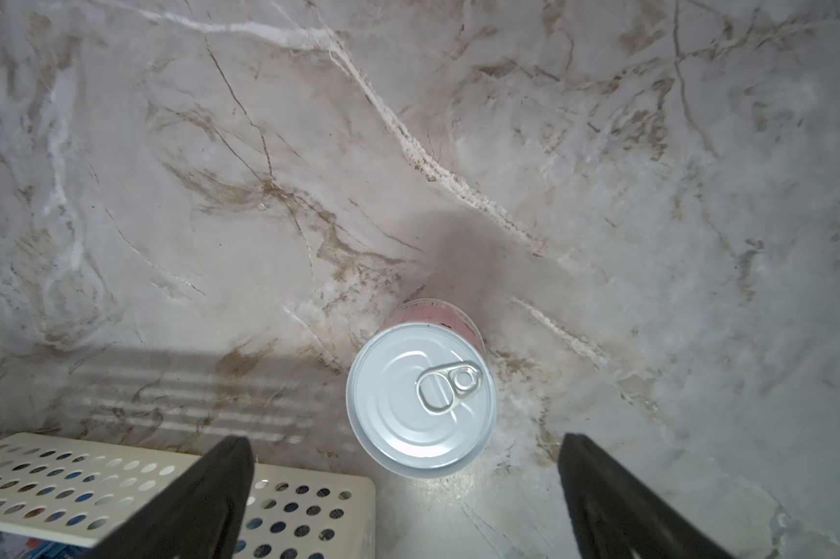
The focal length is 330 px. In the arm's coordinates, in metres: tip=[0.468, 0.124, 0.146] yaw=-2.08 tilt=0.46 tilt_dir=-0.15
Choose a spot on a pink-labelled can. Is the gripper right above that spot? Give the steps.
Pink-labelled can: pixel (419, 383)
Going straight down, the gripper lands at: (433, 372)
Error right in the picture: about -0.006 m
Error up in the picture: about -0.006 m
Picture right, in the arm's axes = (cos(yaw), sin(yaw)) = (cos(-2.08), sin(-2.08)) = (-0.487, -0.873)
Picture up, in the arm's axes = (-sin(yaw), cos(yaw)) = (0.873, -0.487)
Move = error right * picture right + error up * picture up = -0.006 * (-0.487, -0.873) + (-0.006) * (0.873, -0.487) = (-0.002, 0.008) m
Goal = tip + move = (0.468, 0.124) + (-0.002, 0.008) = (0.466, 0.132) m
Distance to move = sqrt((-0.002)^2 + 0.008^2) = 0.008 m
Lined up (within 0.02 m)? 0.008 < 0.02, so yes
